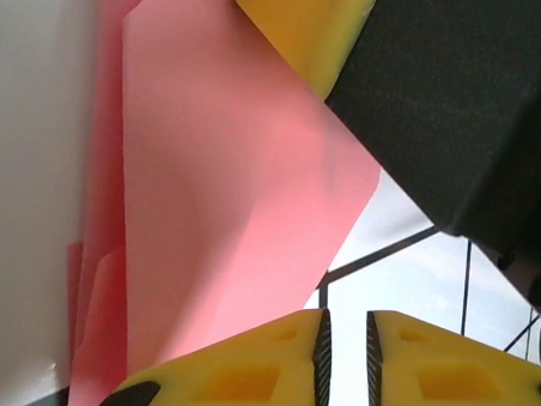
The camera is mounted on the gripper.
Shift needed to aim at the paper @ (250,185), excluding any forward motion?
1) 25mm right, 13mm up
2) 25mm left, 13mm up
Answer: 2)
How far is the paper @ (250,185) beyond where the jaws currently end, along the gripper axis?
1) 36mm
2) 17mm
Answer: 1)
